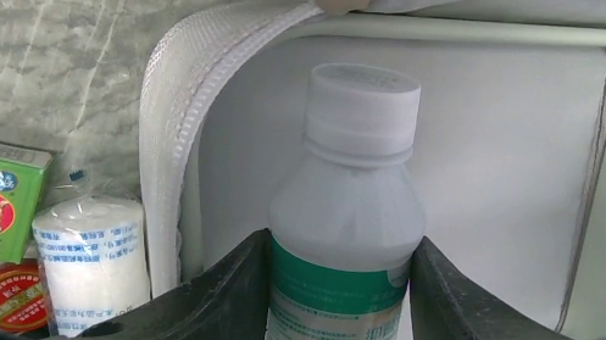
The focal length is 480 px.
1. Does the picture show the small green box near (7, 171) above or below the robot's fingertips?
Above.
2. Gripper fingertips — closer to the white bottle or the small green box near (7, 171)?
The white bottle.
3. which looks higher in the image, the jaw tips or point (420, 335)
The jaw tips.
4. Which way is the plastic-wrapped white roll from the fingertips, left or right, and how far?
Left: 8.2 centimetres.
